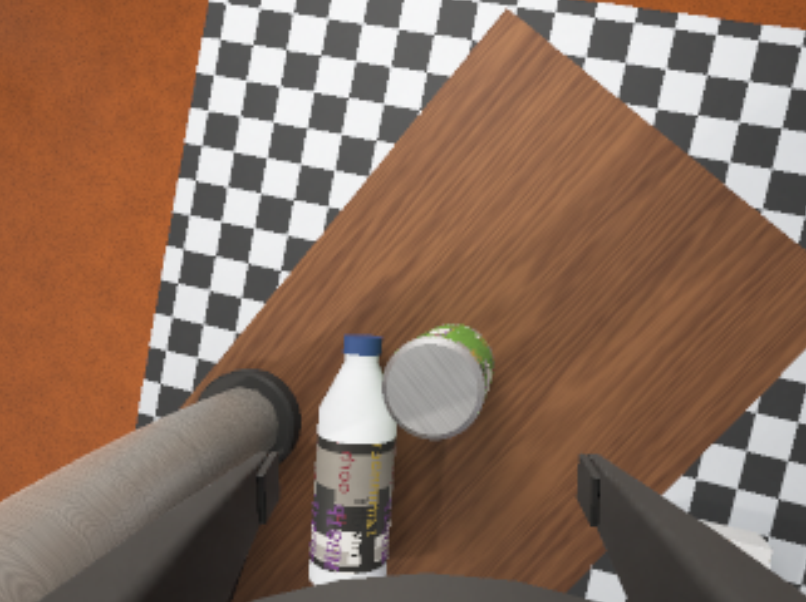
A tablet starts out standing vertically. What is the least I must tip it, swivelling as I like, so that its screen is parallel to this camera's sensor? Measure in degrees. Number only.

79

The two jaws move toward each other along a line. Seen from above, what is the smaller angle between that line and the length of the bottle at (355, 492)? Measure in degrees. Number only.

86

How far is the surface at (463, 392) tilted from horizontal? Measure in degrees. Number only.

1

